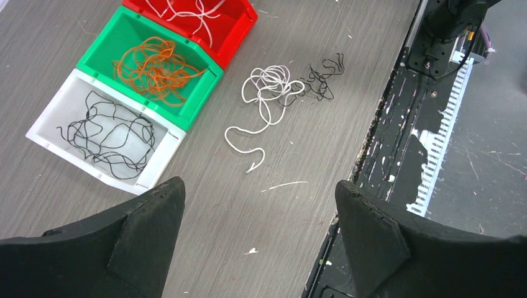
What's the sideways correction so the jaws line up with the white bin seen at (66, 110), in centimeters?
Roughly 29.4 centimeters left.
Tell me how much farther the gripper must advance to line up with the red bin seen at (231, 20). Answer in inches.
16.7 inches or so.
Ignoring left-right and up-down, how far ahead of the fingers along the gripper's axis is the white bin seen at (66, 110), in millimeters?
About 222 millimeters, forward only.
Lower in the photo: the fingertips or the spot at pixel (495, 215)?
In the photo, the spot at pixel (495, 215) appears lower than the fingertips.
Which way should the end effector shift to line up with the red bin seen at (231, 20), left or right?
Left, I think.
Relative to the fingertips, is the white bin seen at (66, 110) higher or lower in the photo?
The white bin seen at (66, 110) is higher in the photo.
